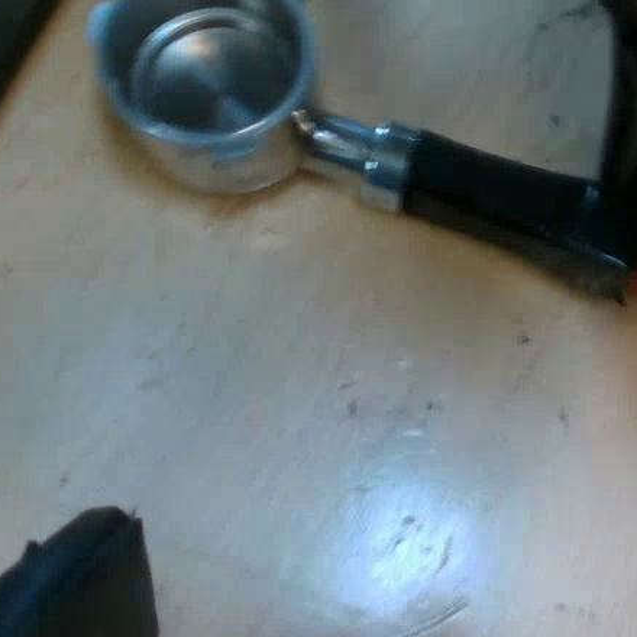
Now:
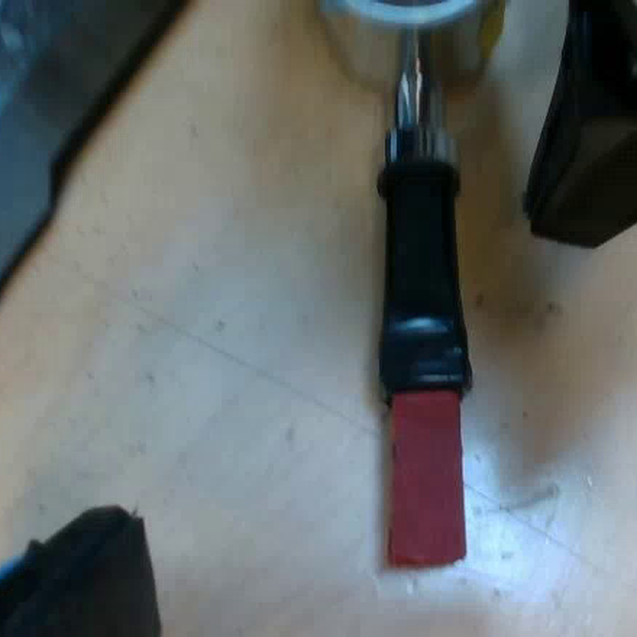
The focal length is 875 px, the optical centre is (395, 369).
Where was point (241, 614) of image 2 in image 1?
out of view
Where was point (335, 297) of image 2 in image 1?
[194, 433]
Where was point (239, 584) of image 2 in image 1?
out of view
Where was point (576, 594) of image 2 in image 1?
out of view
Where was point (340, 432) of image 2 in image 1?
[221, 585]
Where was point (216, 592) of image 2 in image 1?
out of view
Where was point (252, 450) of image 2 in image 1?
hidden
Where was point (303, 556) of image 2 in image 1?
out of view
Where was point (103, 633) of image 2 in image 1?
on the gripper
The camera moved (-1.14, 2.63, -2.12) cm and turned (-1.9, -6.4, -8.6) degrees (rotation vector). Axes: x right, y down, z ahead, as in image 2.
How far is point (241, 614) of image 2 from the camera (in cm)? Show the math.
Same point in image 1: out of view, so can't triangulate
Depth ≈ 25.4 cm
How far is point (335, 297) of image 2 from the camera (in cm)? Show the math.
Same point in image 1: (194, 433)
Lens distortion: small
Corrected for the turn = (194, 433) rotated by (1.9, 6.4, 8.6) degrees = (290, 380)
Disparity in y = 380 − 297 = 83 px
Pixels from centre = 380 − 369 = 11 px
Depth = (focal length × move down − pixels from centre × move ahead) / disparity = (875 × 2.63 − 11 × (-2.12)) / 83 = (2301.25 − (-23.32)) / 83 = 2324.57 / 83 = 28.0 cm
